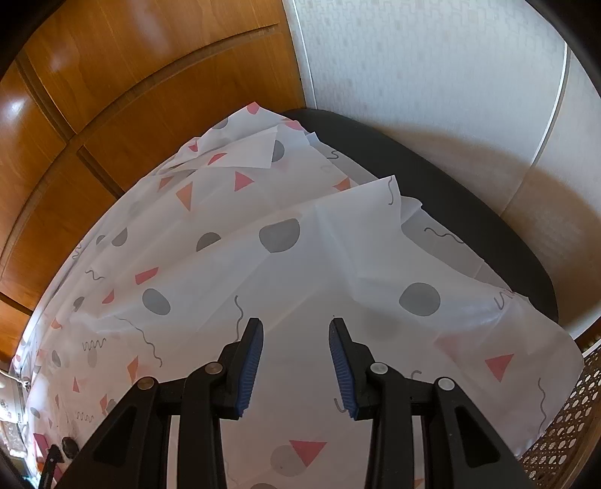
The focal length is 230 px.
The distance between the lens and the white wall located at (432, 94) is 18.6 centimeters.
The camera is separated from the tablecloth located at (225, 271) by 17.5 centimeters.
The point at (177, 158) appears at a camera distance of 28.5 centimeters.
The z-distance from the camera to the point at (460, 165) is 22.0 centimeters.
From the viewpoint, the point at (203, 347) is farther than the point at (201, 382) by approximately 11.7 centimeters.
